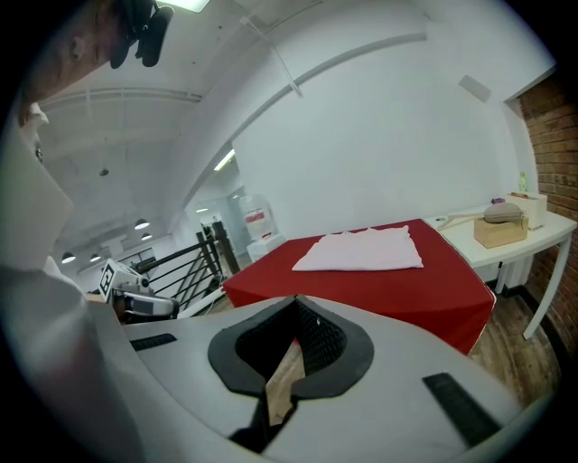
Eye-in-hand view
Question: Give a pixel on any garment, and its distance along the optical axis in m.
Answer: 361,251, 0.60 m

